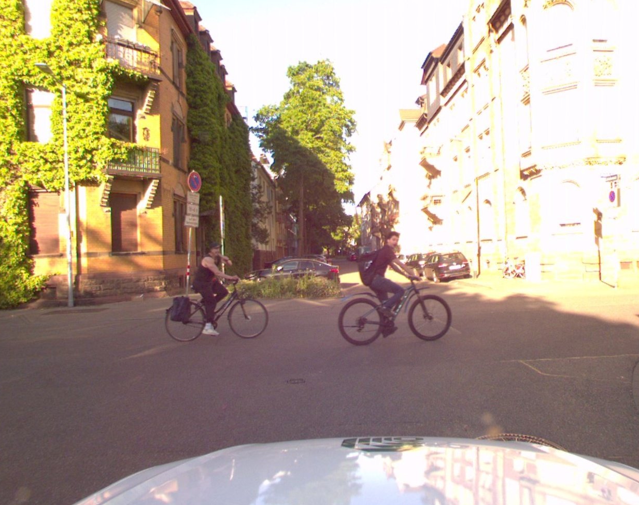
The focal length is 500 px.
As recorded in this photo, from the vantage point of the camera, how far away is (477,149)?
1066 inches

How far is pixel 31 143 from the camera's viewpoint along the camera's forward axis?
17066 mm

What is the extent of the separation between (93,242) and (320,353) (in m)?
12.8

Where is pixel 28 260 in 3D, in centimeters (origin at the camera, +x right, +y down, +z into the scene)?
(-925, 23, 1748)

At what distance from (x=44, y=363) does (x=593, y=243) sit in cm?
1784

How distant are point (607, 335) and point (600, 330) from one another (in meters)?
0.50

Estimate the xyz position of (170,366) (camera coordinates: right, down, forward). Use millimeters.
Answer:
(-1964, 1528, 7152)

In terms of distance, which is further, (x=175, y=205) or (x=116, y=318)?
(x=175, y=205)

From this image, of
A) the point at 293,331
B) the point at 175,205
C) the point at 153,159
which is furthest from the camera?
the point at 175,205

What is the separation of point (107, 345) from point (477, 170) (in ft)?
74.4

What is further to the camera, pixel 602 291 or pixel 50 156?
pixel 50 156

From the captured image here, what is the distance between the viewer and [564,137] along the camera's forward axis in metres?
18.7

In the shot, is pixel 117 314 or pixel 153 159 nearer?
pixel 117 314

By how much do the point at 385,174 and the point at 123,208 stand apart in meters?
52.2

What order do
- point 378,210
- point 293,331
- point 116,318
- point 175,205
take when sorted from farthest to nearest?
point 378,210
point 175,205
point 116,318
point 293,331

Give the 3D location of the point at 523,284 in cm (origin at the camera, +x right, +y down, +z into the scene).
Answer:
(793, 123, 1859)

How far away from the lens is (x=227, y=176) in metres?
29.6

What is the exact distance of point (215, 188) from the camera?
23991mm

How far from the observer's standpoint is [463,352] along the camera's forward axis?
706 cm

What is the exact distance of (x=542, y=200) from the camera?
769 inches

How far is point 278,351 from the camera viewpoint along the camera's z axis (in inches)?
300

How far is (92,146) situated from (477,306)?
43.4 ft

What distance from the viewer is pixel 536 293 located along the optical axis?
15.6m
